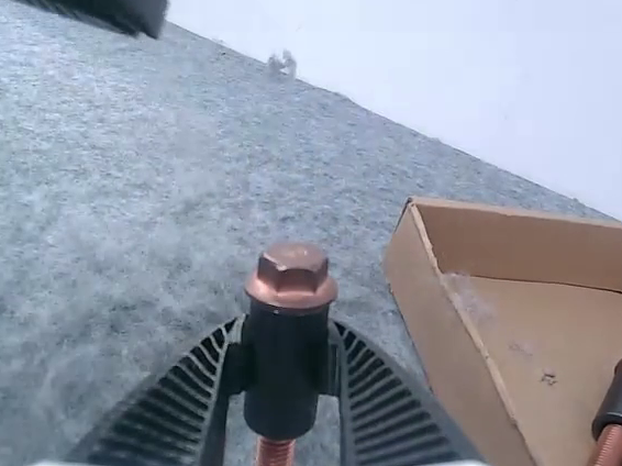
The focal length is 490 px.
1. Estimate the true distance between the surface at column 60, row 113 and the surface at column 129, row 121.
Just about 4.0 cm.
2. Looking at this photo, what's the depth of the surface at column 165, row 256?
I'd estimate 22.2 cm.
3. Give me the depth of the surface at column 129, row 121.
About 32.4 cm from the camera.
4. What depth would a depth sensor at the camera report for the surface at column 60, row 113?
The depth is 31.3 cm.
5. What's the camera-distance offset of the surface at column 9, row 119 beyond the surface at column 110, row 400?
The gap is 13.3 cm.
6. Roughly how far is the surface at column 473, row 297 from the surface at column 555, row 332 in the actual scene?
About 4.0 cm.
